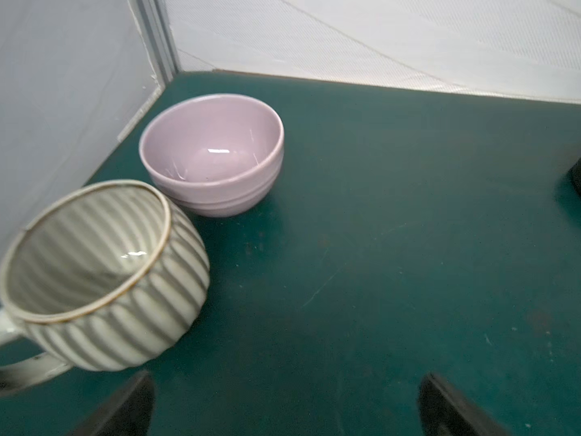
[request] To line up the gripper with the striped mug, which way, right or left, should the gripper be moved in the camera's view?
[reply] Left.
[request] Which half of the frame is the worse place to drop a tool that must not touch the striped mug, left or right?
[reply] Left.
